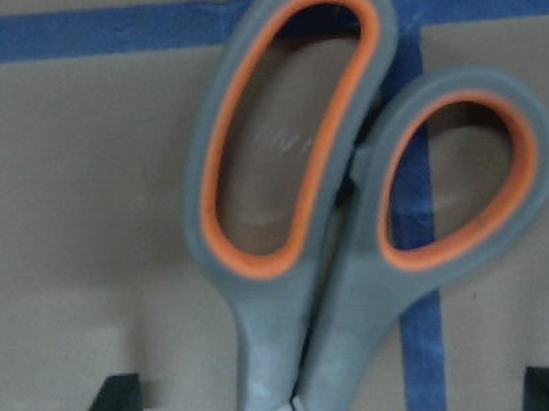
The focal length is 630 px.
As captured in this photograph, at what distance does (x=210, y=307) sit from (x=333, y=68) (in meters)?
0.06

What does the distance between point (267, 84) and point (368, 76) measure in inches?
0.90

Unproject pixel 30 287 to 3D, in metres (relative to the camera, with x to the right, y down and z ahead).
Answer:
(-0.056, 0.019, 0.146)

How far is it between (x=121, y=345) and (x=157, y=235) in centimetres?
2.7

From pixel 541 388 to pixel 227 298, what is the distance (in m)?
0.07

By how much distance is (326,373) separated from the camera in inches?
5.73

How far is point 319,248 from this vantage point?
0.14 m

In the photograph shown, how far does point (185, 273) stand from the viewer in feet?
0.48

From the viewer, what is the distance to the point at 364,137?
141 mm

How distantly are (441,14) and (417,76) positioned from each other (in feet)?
0.05

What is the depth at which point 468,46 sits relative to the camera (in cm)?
14.1

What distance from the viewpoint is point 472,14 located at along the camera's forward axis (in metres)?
0.14

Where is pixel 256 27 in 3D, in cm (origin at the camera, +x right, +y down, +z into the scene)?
(-0.4, -3.9, 13.5)

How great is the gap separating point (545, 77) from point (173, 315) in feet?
0.34

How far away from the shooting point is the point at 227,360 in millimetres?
152

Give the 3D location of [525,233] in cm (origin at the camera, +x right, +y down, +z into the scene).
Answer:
(5.9, 0.7, 14.9)

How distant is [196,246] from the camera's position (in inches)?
5.57

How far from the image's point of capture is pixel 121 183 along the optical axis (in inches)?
5.63
